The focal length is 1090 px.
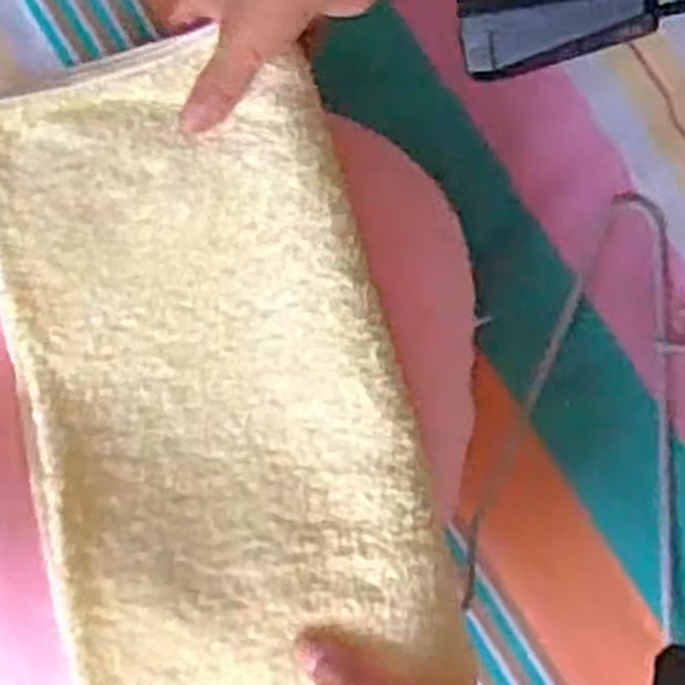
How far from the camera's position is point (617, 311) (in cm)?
59.8

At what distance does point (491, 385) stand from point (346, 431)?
0.113m

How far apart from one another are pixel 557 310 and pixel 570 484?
0.090 metres

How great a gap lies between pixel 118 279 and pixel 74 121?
0.077 meters

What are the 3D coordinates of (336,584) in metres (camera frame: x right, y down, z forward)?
(-0.003, 0.102, 0.478)

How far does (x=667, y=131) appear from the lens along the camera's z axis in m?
0.606

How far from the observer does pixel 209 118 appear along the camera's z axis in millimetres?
490

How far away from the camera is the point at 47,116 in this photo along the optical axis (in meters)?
0.491

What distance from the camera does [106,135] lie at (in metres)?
0.494

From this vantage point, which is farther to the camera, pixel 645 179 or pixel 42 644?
pixel 645 179

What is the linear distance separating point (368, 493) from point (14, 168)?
0.219m

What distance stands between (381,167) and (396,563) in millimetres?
193

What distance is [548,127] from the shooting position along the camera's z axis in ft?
1.939

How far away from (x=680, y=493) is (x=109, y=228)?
1.057 feet

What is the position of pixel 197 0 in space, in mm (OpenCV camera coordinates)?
(-65, -155, 477)

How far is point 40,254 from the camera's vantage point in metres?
0.498

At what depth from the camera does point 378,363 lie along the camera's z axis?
1.596 ft

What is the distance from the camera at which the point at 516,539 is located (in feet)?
1.867

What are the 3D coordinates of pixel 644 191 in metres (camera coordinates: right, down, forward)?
(0.163, -0.084, 0.605)

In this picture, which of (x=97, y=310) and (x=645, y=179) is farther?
(x=645, y=179)
